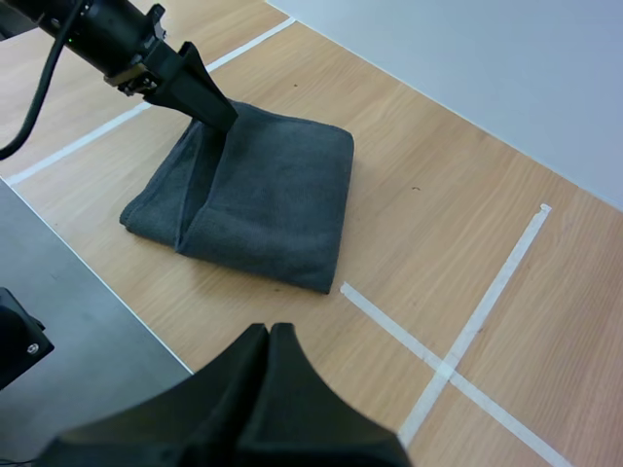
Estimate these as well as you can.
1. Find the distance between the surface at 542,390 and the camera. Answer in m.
0.329 m
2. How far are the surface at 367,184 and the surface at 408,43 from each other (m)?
0.217 m
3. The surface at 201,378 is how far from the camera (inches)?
3.1 in
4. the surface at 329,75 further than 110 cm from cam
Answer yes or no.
No
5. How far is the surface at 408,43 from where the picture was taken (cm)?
49.4 cm
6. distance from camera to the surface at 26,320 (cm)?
32.1 cm
